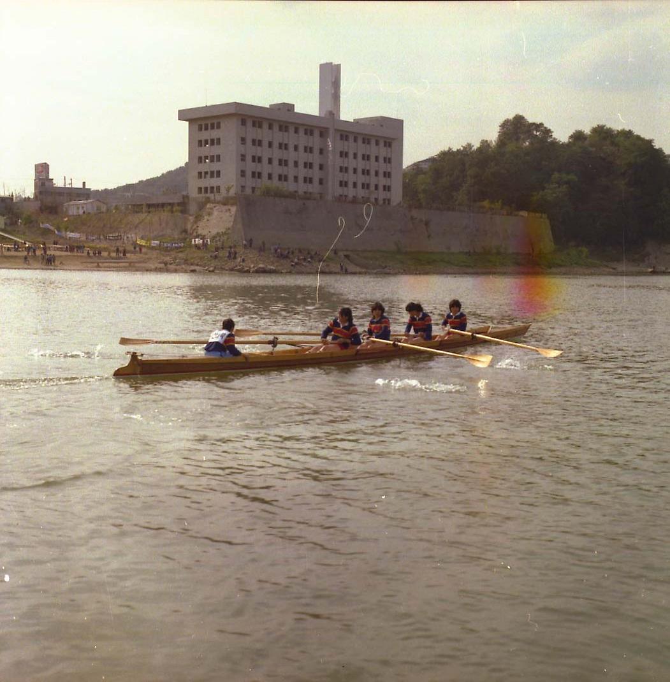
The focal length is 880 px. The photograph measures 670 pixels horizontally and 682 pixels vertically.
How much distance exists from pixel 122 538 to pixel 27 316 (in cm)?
2487

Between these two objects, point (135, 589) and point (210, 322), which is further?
point (210, 322)

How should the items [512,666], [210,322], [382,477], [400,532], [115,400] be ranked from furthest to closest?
[210,322] → [115,400] → [382,477] → [400,532] → [512,666]

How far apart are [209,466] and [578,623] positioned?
17.9 feet

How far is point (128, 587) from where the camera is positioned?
7.20 metres

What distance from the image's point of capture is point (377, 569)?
7.68 m

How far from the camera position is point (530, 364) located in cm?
2153

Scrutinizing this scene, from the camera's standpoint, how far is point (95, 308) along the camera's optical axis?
117ft

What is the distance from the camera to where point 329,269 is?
79.4 metres

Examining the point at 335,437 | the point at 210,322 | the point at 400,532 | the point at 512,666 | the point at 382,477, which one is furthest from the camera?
the point at 210,322

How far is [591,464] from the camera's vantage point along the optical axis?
11.4 metres

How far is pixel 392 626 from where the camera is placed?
6.66 m

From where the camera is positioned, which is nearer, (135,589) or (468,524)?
(135,589)

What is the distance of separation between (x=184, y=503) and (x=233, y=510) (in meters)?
0.59

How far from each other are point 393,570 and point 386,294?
45.1 meters

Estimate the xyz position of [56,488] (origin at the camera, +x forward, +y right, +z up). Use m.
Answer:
(9.86, -3.13, -1.66)

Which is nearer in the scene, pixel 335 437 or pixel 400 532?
pixel 400 532

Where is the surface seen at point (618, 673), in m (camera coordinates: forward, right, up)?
(6.09, 1.96, -2.31)

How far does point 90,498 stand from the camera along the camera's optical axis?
9.54 metres

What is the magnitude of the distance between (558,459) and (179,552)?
5748 millimetres

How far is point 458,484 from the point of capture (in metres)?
10.4

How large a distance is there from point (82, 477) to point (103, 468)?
17.6 inches

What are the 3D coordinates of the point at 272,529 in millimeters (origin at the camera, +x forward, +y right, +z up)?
(8609, -613, -1848)
